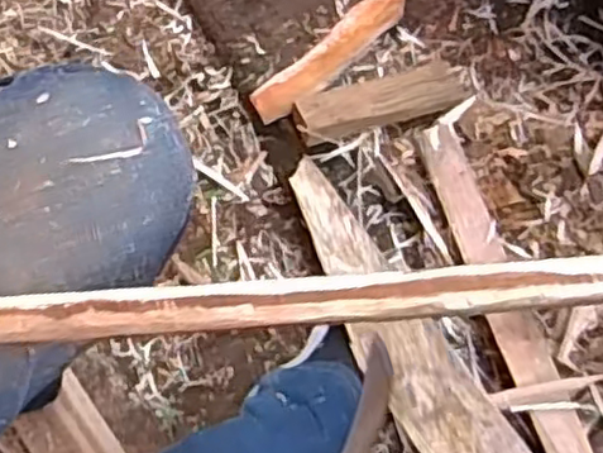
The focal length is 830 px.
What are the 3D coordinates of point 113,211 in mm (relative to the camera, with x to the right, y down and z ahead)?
(-92, -7, 393)

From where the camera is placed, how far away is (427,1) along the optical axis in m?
1.169

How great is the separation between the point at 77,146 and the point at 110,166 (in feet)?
0.061

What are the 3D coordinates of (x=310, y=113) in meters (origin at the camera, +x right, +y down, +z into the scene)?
(0.008, -0.146, 1.057)

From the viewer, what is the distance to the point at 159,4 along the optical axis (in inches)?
46.06

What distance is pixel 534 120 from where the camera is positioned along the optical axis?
1139 mm

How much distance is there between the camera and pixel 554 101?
3.819 ft

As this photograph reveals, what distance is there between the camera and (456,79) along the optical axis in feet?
3.767

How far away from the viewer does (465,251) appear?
1095 millimetres

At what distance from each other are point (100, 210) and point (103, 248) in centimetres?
2.0

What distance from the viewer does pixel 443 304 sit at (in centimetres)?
37.6

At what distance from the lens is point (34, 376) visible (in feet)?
1.403

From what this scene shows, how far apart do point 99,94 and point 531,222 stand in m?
0.822

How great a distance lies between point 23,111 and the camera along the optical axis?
395mm

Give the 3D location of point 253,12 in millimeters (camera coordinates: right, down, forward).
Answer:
(-69, -300, 1130)
